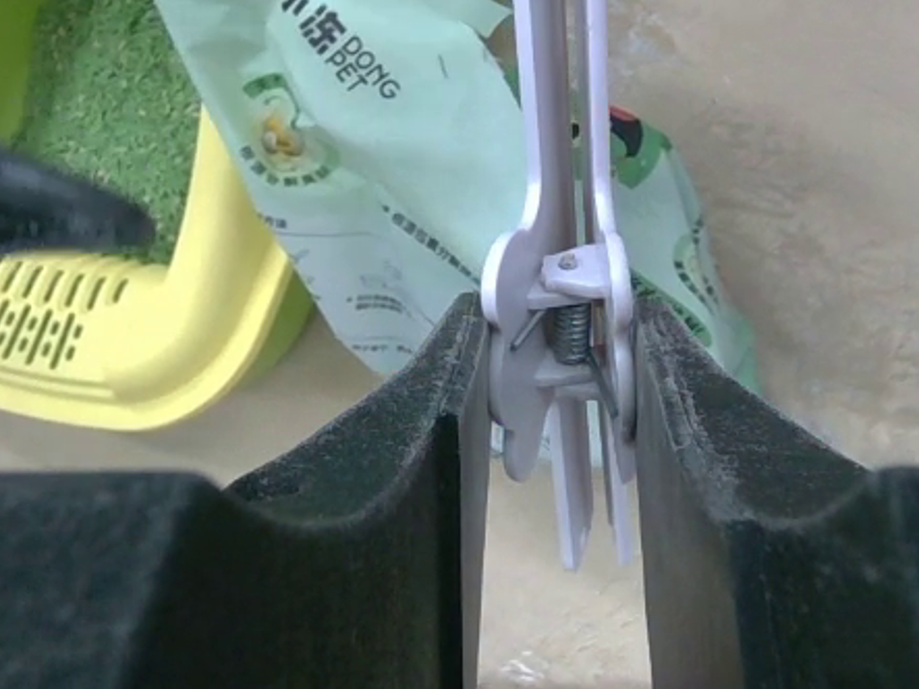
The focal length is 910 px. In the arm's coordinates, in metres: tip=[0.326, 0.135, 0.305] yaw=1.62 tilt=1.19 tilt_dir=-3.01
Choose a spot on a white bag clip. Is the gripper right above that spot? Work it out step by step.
White bag clip: pixel (559, 121)
Where the gripper would land: (565, 309)
Offset right in the picture ≈ 0.002 m
Offset up in the picture ≈ 0.026 m
Picture right, in the arm's axes = (cos(yaw), sin(yaw)) = (cos(1.62), sin(1.62)) = (-0.049, 0.999)
Picture up, in the arm's axes = (-sin(yaw), cos(yaw)) = (-0.999, -0.049)
Move = offset right × picture right + offset up × picture up = 0.002 × (-0.049, 0.999) + 0.026 × (-0.999, -0.049) = (-0.026, 0.001) m
New position = tip + move = (0.326, 0.135) + (-0.026, 0.001) = (0.300, 0.136) m
Length of the move = √((-0.026)² + 0.001²) = 0.026 m
Lined up (within 0.02 m)? 0.026 ≥ 0.02, so no
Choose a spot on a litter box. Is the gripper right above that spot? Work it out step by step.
Litter box: pixel (94, 339)
Where the gripper would land: (565, 309)
Offset right in the picture ≈ -0.253 m
Offset up in the picture ≈ 0.031 m, ignoring height (the point only appears below the landing spot because of the viewpoint)
Picture right, in the arm's axes = (cos(yaw), sin(yaw)) = (cos(1.62), sin(1.62)) = (-0.049, 0.999)
Picture up, in the arm's axes = (-sin(yaw), cos(yaw)) = (-0.999, -0.049)
Move = offset right × picture right + offset up × picture up = -0.253 × (-0.049, 0.999) + 0.031 × (-0.999, -0.049) = (-0.019, -0.254) m
New position = tip + move = (0.326, 0.135) + (-0.019, -0.254) = (0.307, -0.119) m
Length of the move = √((-0.019)² + (-0.254)²) = 0.255 m
Lined up (within 0.02 m)? 0.255 ≥ 0.02, so no
